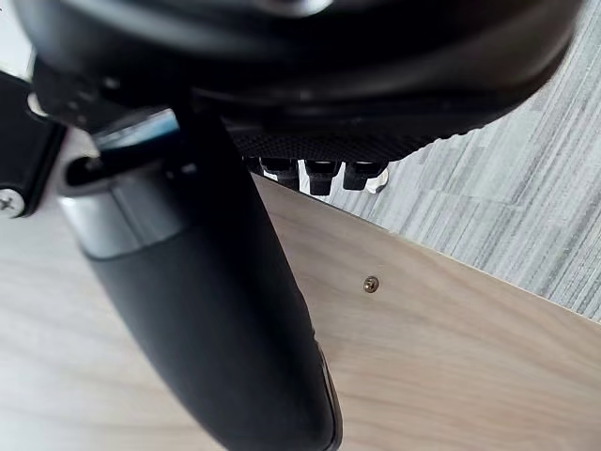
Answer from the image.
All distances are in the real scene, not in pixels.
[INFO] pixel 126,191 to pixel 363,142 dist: 4.9 cm
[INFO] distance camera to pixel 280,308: 5.4 cm
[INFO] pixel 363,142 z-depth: 6.5 cm
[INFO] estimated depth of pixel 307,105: 5.0 cm
